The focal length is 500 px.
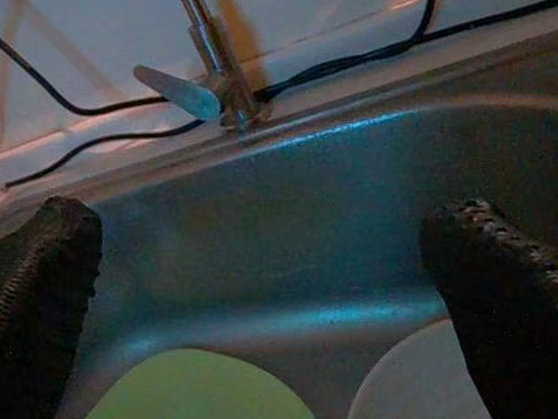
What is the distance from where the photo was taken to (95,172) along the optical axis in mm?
453

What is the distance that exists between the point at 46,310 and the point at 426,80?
0.32 m

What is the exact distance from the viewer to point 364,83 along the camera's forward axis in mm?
385

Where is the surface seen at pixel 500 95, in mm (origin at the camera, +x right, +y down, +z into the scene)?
(131, -68, 300)

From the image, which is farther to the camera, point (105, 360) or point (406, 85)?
point (105, 360)

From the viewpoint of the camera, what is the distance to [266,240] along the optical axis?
1.314 feet

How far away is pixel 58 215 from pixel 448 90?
0.29 meters

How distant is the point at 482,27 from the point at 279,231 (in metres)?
0.22

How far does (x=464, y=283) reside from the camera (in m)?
0.09

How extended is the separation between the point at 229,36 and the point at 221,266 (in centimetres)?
19.6

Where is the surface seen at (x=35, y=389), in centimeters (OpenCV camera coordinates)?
(-3.5, 2.6, 7.0)

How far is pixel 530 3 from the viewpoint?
37.2cm

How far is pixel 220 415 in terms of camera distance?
387mm

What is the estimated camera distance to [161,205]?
40.3 cm

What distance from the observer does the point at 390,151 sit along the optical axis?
341mm

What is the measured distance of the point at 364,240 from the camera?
0.38 meters

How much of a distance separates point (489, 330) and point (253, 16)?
37.5 cm

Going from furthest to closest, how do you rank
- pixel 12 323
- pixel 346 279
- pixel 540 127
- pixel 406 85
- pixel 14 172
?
pixel 14 172
pixel 346 279
pixel 406 85
pixel 540 127
pixel 12 323

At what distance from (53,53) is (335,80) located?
0.851 ft

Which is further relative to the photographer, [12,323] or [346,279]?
[346,279]

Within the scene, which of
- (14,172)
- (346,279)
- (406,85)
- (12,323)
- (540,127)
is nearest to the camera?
(12,323)

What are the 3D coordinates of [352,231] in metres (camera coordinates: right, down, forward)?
(0.055, 0.016, 0.380)
